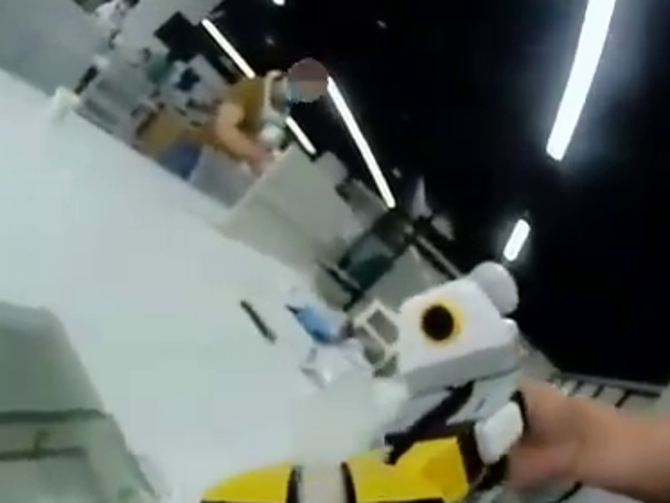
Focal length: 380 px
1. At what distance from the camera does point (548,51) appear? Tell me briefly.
Close to 2.24 m.
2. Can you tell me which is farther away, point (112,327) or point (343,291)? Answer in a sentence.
It would be point (343,291).
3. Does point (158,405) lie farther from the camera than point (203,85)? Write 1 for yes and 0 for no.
0
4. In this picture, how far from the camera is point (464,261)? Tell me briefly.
About 5.50 m.
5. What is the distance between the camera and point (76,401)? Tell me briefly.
About 0.23 m from the camera.
